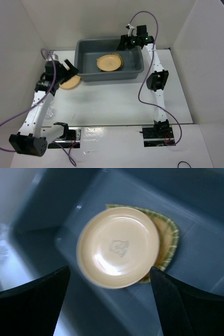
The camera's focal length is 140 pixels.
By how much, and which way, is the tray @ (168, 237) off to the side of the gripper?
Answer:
Right by 4.6 inches.
